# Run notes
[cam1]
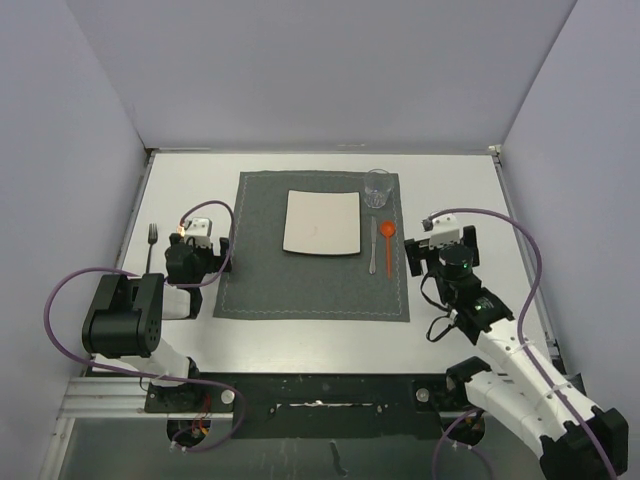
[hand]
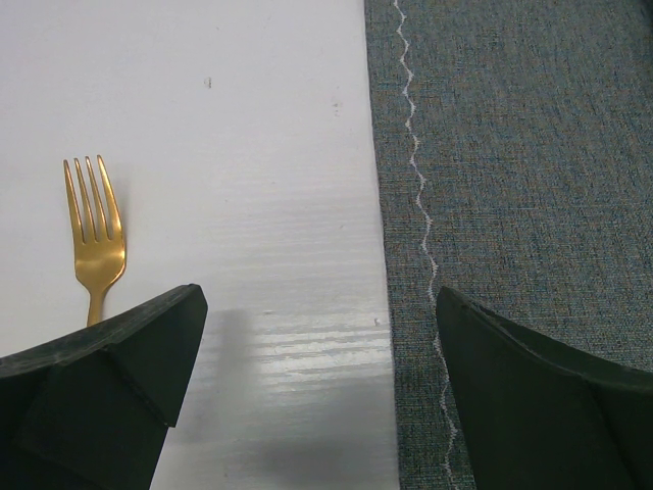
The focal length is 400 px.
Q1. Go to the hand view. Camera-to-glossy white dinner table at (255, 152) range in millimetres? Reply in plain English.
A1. Roughly 208 mm from the viewpoint.

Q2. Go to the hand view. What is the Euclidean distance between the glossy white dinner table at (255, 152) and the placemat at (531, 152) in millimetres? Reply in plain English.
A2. Roughly 142 mm in a straight line.

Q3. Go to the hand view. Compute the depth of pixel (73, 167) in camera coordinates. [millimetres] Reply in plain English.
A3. Looks like 207 mm.

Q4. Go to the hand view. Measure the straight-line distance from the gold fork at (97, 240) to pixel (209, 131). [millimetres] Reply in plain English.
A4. Around 79 mm.

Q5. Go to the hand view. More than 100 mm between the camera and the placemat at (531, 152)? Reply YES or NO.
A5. YES.

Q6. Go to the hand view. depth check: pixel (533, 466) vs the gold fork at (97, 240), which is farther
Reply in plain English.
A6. The gold fork at (97, 240) is more distant.

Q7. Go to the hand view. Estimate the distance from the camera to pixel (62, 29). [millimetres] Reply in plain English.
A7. Close to 244 mm.

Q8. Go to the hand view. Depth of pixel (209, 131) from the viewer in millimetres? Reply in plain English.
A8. About 214 mm.

